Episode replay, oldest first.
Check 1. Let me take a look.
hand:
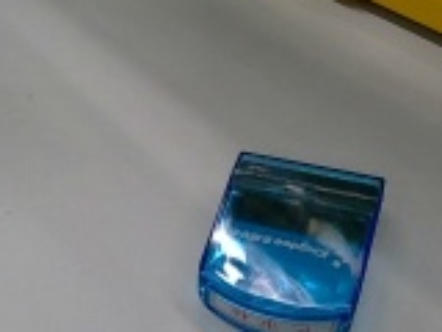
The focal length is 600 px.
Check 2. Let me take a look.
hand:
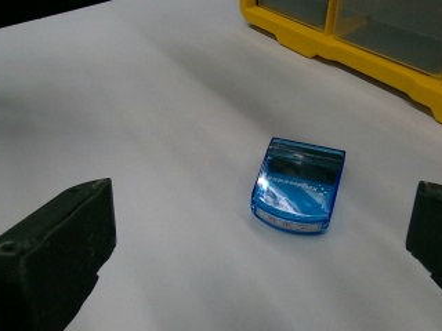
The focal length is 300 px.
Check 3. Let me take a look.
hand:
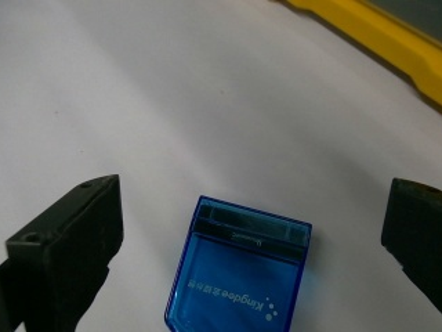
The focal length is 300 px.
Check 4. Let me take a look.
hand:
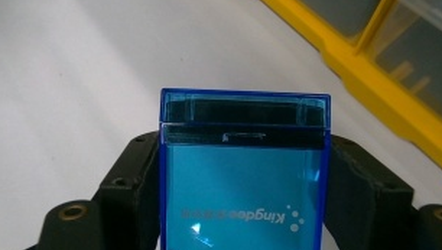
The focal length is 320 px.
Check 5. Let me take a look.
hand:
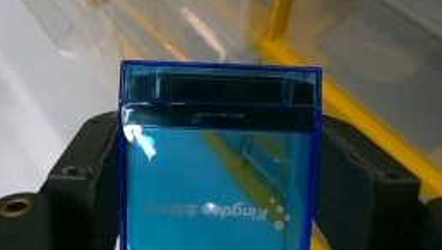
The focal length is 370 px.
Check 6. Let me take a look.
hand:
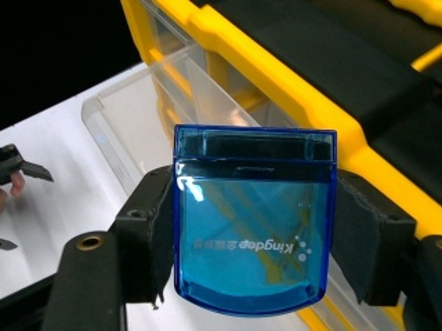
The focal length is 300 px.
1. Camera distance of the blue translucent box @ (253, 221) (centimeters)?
Approximately 8.8 cm
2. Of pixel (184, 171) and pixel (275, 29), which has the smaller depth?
Pixel (184, 171)
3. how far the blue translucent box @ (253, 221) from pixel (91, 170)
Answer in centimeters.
Approximately 48.2 cm
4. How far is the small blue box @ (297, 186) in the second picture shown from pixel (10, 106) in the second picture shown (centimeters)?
Approximately 30.2 cm
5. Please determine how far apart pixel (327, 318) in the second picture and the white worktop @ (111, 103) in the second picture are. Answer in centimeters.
Approximately 25.8 cm
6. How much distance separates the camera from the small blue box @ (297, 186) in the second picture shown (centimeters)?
Approximately 17.7 cm
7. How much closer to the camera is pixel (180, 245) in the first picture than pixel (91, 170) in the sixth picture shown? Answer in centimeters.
30.2 cm
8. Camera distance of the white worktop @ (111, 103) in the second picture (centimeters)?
Approximately 29.6 cm
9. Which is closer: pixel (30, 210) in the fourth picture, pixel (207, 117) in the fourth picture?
Pixel (207, 117) in the fourth picture
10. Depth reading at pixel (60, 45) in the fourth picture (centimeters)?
Approximately 27.5 cm
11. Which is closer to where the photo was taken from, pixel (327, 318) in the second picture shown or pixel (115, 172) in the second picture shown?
Pixel (327, 318) in the second picture shown
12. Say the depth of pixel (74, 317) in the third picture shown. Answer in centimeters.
Approximately 6.4 cm
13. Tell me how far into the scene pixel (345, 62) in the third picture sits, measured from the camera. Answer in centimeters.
Approximately 18.4 cm
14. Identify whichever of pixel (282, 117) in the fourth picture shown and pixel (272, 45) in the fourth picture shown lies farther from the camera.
Pixel (272, 45) in the fourth picture shown
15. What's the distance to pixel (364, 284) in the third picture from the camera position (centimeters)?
Approximately 13.2 cm
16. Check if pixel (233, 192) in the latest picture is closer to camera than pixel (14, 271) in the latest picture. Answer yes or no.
Yes
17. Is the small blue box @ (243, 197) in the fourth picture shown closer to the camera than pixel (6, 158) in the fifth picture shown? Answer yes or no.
Yes
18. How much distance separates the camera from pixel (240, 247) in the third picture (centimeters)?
Approximately 12.4 cm
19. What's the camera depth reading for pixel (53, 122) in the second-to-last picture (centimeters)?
Approximately 41.7 cm
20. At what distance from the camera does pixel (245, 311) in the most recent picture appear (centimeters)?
Approximately 8.6 cm
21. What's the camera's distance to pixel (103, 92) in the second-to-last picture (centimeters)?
Approximately 43.5 cm
